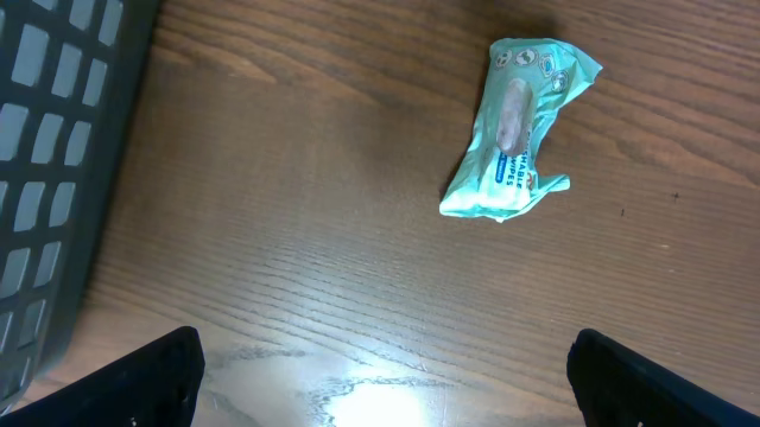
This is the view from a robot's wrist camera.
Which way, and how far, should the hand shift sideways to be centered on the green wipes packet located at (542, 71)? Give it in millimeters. 93 mm to the right.
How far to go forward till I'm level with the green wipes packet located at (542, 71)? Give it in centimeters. Approximately 16.6 cm.
